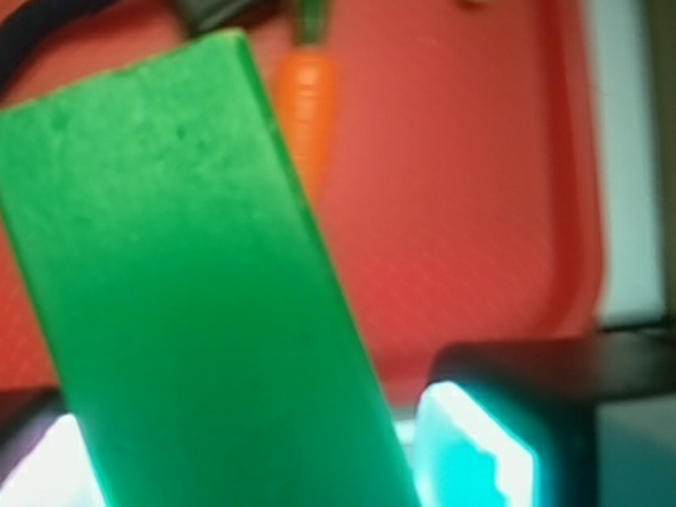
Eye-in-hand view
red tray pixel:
column 477, row 166
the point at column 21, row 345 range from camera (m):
0.218
